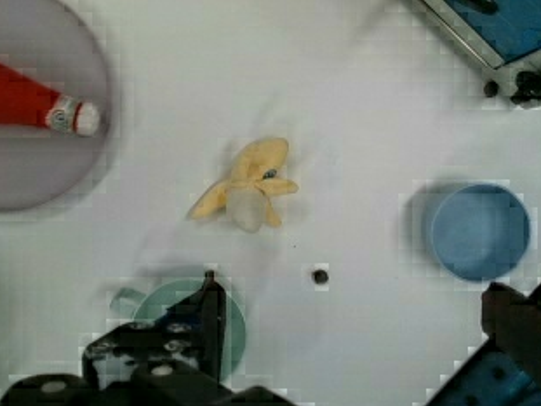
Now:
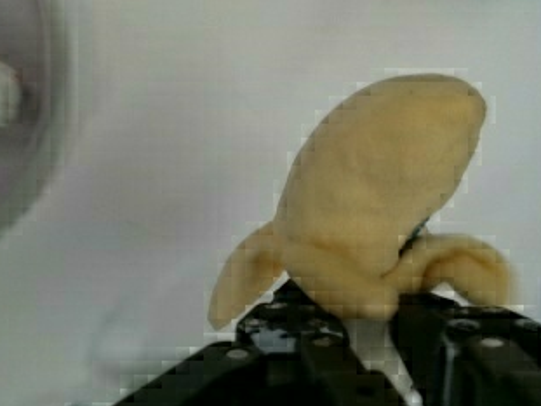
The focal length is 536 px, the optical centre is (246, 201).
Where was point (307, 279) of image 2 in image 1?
moved
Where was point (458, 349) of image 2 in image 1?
on the gripper
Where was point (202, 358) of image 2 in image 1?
on the gripper
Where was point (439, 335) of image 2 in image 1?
on the gripper
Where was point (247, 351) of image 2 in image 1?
on the gripper
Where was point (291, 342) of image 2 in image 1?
on the gripper
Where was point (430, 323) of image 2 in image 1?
on the gripper
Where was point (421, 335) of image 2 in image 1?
on the gripper
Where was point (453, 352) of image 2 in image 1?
on the gripper
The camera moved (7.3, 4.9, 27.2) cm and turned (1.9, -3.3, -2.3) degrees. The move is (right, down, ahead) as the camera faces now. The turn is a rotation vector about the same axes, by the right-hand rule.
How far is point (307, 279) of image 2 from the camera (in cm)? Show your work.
Same point in image 1: it moved, so can't triangulate
Depth by eye ≈ 15.3 cm
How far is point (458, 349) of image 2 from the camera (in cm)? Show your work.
Same point in image 1: it moves with the camera, so can't triangulate
Depth by eye ≈ 11.9 cm
